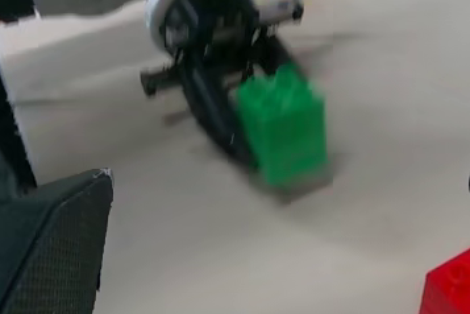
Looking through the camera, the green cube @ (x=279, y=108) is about 8.9 inches away.
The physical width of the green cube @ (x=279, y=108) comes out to 1.4 inches.
